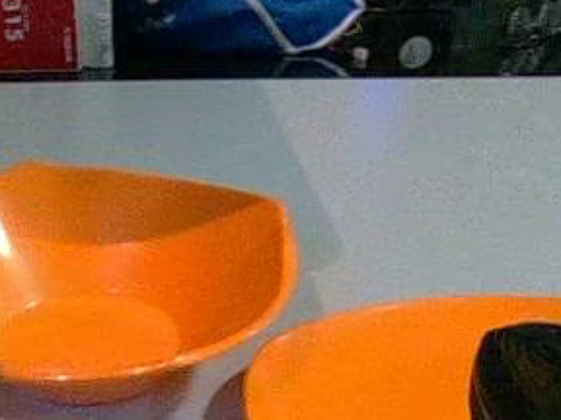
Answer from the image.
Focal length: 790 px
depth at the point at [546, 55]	1.012 meters
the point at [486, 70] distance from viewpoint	1.049 meters
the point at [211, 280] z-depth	0.393 meters
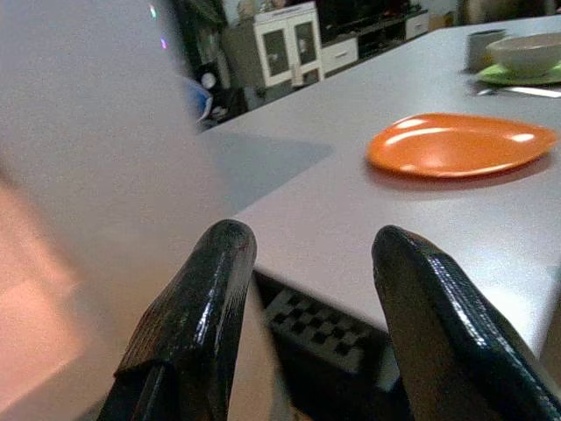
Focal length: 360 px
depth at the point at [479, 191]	0.376 meters
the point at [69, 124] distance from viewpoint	0.142 meters
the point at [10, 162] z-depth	0.131 meters
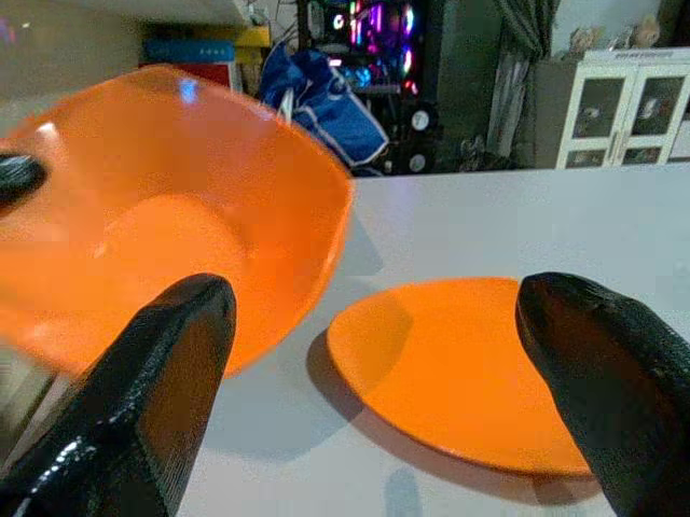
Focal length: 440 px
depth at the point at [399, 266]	0.493 meters
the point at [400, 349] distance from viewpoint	0.346 meters
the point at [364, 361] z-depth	0.329 meters
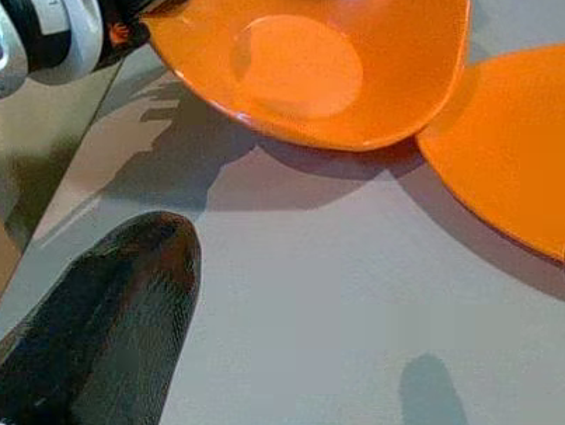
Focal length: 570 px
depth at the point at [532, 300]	0.226 meters
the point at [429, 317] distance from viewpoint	0.228 meters
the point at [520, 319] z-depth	0.221 meters
